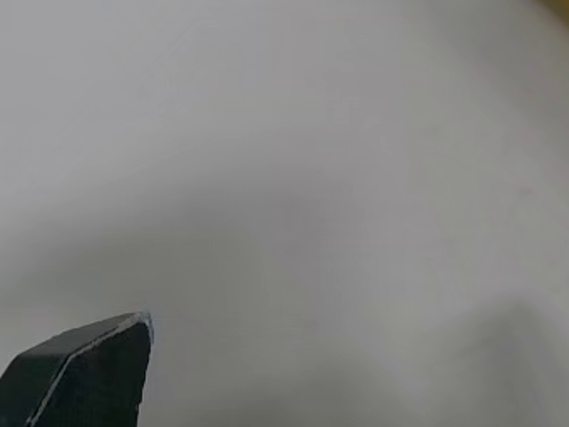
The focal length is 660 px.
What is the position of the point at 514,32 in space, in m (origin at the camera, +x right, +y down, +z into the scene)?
(0.059, -0.046, 0.171)

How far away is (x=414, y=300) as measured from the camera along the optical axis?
0.440 feet

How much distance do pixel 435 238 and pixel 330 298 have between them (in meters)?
0.027

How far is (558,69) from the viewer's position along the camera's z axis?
0.534 feet

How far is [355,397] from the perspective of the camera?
12.4 centimetres

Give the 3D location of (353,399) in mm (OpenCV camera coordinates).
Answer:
(13, 36, 124)

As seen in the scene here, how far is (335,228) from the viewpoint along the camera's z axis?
0.147 meters

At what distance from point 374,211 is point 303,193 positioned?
1.7cm

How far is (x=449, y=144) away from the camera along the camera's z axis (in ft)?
0.511

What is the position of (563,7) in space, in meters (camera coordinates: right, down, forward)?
(0.072, -0.053, 0.173)

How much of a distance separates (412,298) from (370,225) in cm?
2.0

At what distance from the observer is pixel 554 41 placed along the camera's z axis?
16.8 centimetres

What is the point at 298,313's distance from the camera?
0.136 meters

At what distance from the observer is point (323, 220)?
14.9 centimetres

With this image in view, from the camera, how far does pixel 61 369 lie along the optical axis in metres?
0.072
